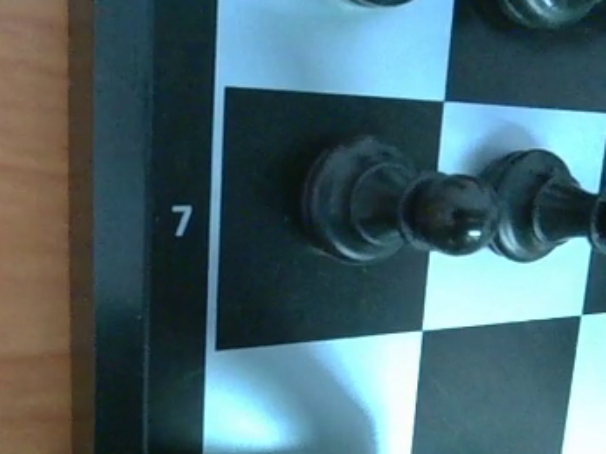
Input: How far off is pixel 479,56 from whoever took this picture in centimeters? Roughly is fine. Just the number.
Output: 11
Input: What distance is pixel 437,32 from the camera at in centimeters? Roughly is fine. Just the number.
Output: 10
Input: does the camera sit more than 20 cm from pixel 283,425
Write 1 for yes and 0 for no.
Output: 0
Input: Farther one, pixel 119,437 or pixel 479,261?
Output: pixel 479,261
